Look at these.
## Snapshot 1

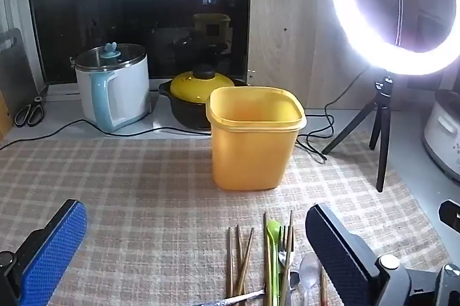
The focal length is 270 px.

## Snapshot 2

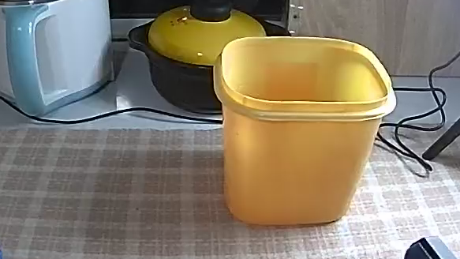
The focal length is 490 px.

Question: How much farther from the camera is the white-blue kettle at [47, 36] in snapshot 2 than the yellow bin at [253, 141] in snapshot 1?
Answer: 16 centimeters

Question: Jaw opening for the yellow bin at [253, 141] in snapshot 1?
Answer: 12 centimeters

